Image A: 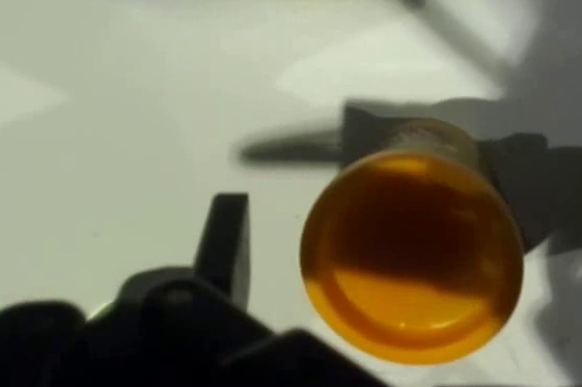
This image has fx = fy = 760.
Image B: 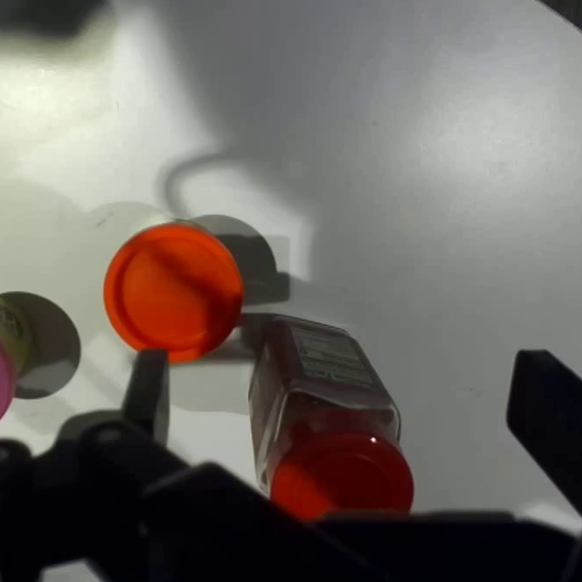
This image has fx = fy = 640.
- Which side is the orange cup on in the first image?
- Right.
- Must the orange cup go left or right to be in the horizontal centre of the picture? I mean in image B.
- Right.
